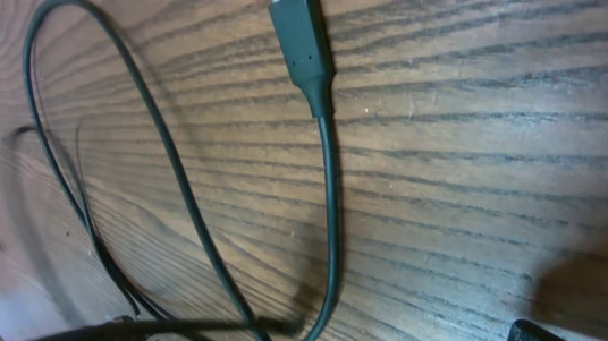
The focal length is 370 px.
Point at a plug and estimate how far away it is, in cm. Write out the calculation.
Position in the image: (298, 22)
Opposite edges: (286, 62), (331, 52)
Size in pixels = √((331 − 286)² + (62 − 52)²) = 46 px
Actual size ≈ 1.4 cm
Depth = focal length × actual size / size in pixels = 370 × 1.4 / 46 = 11.3 cm
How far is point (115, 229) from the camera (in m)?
0.25
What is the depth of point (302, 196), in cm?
13.9
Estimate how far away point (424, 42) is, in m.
0.10
